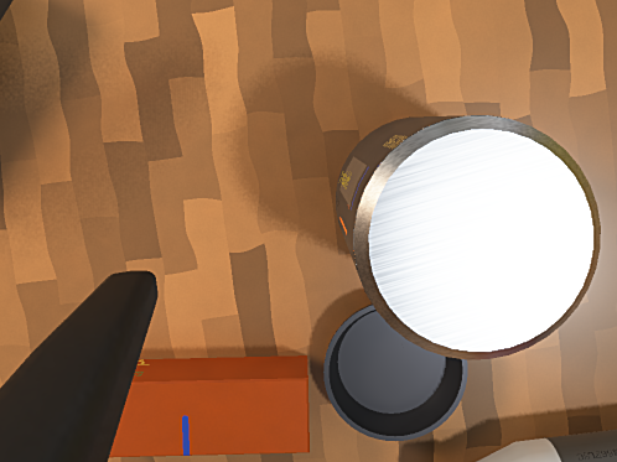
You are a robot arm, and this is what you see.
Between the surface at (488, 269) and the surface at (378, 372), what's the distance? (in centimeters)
around 13 cm

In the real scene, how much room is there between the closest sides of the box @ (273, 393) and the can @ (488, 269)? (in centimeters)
around 5 cm

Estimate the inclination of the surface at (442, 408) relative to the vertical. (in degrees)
around 18°

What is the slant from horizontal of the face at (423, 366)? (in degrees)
around 0°

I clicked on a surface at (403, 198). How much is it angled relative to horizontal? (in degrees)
around 0°

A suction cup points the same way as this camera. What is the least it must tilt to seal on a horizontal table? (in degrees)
around 9°

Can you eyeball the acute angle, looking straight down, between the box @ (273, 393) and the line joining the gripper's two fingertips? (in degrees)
around 2°

